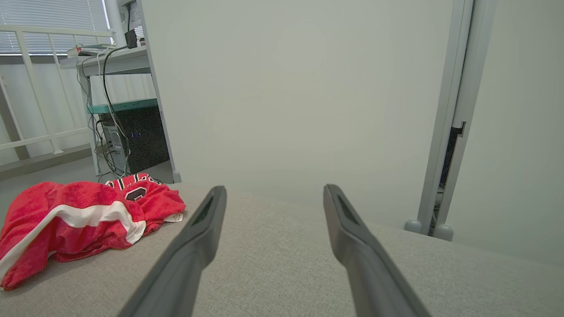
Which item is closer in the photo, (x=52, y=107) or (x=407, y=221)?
(x=407, y=221)

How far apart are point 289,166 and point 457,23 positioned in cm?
53.0

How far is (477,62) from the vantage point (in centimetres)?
48.5

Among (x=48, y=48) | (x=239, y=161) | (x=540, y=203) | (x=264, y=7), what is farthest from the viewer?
(x=48, y=48)

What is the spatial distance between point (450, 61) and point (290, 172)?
1.603 feet

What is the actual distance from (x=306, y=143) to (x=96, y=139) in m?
1.396

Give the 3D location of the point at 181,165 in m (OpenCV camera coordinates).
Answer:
(-0.437, 0.032, 1.029)

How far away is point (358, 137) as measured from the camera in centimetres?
63.9

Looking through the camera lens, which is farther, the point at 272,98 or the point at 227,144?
the point at 227,144

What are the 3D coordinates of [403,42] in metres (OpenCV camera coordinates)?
(0.266, -0.255, 0.526)

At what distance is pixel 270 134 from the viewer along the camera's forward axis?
2.505 feet

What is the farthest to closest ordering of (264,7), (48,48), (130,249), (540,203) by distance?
(48,48)
(264,7)
(540,203)
(130,249)

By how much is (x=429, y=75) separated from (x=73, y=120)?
2319 millimetres

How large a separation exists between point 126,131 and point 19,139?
3.236 ft

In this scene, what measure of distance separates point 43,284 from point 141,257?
0.125 metres

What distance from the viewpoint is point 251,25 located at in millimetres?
671

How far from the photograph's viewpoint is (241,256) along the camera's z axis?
1.091 feet

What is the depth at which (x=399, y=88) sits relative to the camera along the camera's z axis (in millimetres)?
561

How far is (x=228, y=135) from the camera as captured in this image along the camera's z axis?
84.5 cm

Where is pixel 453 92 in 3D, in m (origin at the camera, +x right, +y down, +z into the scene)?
(0.366, -0.143, 0.521)

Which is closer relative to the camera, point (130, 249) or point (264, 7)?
point (130, 249)

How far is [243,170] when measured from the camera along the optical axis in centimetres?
86.7

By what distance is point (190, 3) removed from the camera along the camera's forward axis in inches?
29.23
